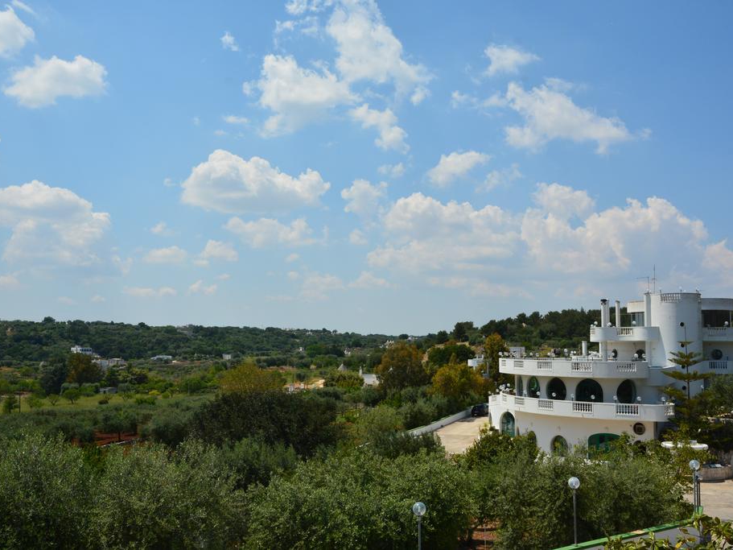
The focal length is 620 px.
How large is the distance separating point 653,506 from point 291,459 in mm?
12556

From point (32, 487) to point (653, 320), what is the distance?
91.5 feet

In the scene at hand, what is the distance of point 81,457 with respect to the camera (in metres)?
15.6

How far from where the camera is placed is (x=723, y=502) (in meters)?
20.5

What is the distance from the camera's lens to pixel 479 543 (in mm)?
17942

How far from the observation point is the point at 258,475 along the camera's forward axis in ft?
71.0

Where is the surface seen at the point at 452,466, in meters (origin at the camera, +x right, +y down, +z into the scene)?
(2.33, 5.19, 16.67)

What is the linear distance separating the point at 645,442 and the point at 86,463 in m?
20.0

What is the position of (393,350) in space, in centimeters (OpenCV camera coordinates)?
(251, 691, 5627)

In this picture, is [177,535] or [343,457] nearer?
[177,535]

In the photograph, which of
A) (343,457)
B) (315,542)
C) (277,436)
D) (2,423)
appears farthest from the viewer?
(2,423)

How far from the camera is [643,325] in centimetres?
3180

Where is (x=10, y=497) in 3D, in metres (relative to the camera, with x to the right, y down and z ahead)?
(-7.45, 4.66, 13.13)

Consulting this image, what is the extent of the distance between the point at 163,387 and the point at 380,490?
225ft

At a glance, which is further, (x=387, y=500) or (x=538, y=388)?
(x=538, y=388)

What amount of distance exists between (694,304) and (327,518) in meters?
24.2

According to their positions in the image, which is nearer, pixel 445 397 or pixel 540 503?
pixel 540 503

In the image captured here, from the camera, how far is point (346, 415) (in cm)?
4579

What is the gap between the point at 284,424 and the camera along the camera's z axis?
1132 inches

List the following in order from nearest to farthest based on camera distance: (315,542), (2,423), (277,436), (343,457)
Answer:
(315,542) → (343,457) → (277,436) → (2,423)

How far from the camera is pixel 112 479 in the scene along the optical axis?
14222mm

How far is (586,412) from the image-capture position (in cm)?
2666

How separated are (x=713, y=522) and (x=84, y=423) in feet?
138
